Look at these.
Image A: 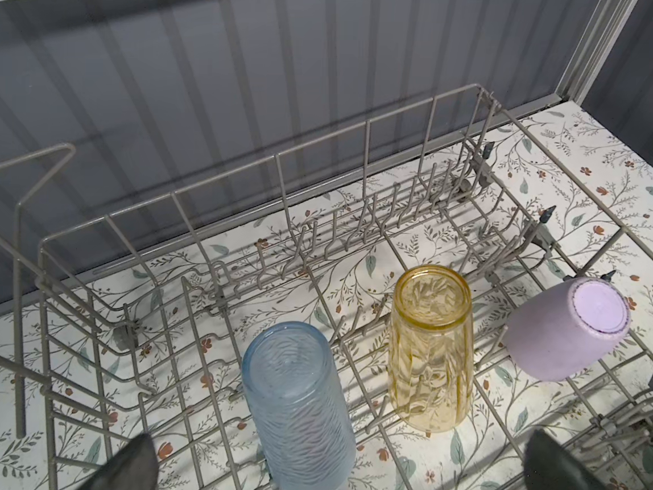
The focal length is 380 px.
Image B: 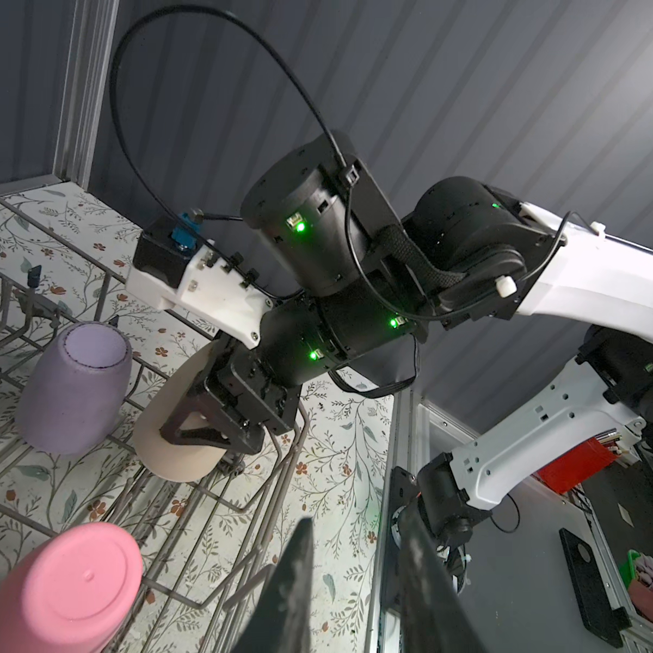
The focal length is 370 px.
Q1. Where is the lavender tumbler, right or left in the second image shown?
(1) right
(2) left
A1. (2)

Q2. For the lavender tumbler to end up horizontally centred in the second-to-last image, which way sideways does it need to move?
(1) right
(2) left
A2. (2)

